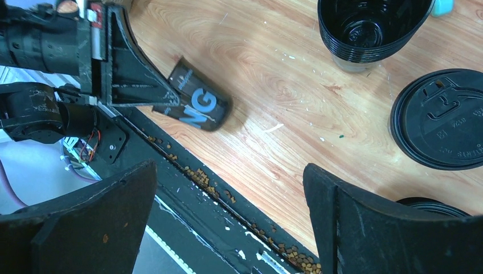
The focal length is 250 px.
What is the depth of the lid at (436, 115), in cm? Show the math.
Physical size ≈ 8.6 cm
Endpoints: (436, 71), (436, 168)
Size in the image = 168 - 71 = 97 px
Depth = focal length × physical size / size in the image = 250 × 8.6 / 97 = 22.2 cm
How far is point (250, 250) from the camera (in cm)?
37.1
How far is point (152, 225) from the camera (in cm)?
42.6
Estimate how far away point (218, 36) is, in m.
0.40
